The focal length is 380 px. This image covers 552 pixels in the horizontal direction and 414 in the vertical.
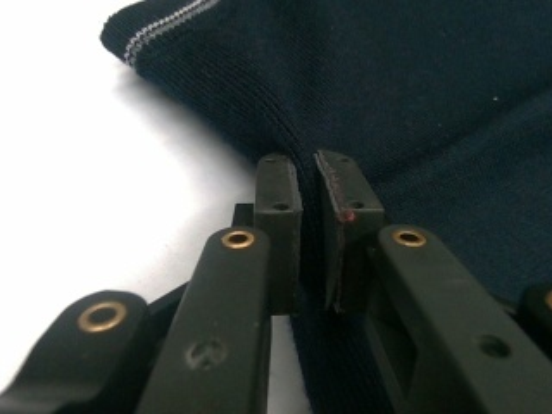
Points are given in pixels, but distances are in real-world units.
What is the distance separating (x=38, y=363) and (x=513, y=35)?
23.4 centimetres

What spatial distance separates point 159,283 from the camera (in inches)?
4.70

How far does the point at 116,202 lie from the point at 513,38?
0.205 meters

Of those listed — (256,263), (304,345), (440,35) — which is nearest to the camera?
(256,263)

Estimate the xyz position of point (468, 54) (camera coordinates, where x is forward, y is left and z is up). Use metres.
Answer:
(0.180, -0.094, 0.075)

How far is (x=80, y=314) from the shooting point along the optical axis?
62mm

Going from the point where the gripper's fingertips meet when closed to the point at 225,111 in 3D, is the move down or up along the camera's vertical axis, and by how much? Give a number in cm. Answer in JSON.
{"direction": "up", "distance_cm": 2.9}

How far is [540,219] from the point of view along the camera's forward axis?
15.3 centimetres

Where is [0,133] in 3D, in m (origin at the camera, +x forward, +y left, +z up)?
(0.141, 0.103, 0.027)

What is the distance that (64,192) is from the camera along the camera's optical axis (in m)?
0.132

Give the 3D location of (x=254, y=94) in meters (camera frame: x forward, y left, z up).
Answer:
(0.127, 0.007, 0.038)

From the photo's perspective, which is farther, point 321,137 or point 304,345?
point 321,137

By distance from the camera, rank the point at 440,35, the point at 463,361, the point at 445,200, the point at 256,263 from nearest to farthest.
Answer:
the point at 463,361 → the point at 256,263 → the point at 445,200 → the point at 440,35

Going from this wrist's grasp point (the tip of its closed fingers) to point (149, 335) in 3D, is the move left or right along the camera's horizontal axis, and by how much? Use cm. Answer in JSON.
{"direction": "left", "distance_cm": 2.9}

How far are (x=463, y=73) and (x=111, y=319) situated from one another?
0.182 meters

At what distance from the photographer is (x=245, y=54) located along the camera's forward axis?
0.438 ft

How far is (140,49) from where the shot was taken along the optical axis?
0.135 meters

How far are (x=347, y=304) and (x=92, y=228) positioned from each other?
8.8cm

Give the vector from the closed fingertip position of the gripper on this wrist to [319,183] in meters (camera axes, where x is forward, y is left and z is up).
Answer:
(0.001, -0.006, 0.002)

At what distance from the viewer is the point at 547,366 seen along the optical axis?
48mm

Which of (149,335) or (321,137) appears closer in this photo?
(149,335)

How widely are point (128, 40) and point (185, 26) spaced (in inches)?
0.84

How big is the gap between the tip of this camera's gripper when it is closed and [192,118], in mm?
65

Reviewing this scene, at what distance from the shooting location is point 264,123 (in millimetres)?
124

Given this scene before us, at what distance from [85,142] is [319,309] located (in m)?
0.107

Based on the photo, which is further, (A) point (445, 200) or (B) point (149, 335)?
(A) point (445, 200)

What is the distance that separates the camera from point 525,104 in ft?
0.570
